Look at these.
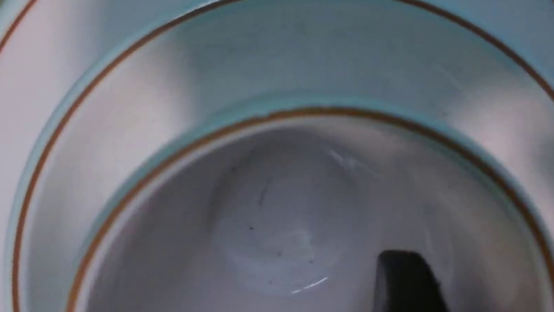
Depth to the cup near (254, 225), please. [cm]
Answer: 16.0
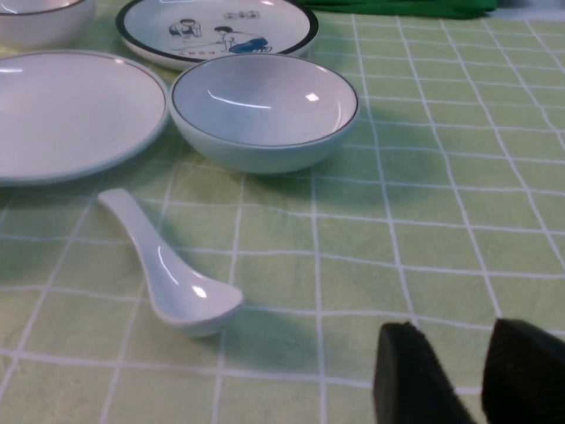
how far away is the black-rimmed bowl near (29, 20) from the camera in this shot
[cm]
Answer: 42.9
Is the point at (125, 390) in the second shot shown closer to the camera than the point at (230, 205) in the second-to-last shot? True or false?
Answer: False
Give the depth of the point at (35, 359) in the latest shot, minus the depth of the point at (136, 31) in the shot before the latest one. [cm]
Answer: 9.9
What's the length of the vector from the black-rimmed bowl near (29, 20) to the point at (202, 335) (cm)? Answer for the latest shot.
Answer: 31.6
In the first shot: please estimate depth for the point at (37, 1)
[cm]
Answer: 15.0
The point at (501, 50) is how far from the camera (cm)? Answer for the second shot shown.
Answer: 55.8
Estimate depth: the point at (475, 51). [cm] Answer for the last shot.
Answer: 55.1
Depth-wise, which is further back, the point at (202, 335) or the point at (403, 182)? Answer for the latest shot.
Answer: point at (403, 182)
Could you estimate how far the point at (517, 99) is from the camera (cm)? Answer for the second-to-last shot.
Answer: 15.3
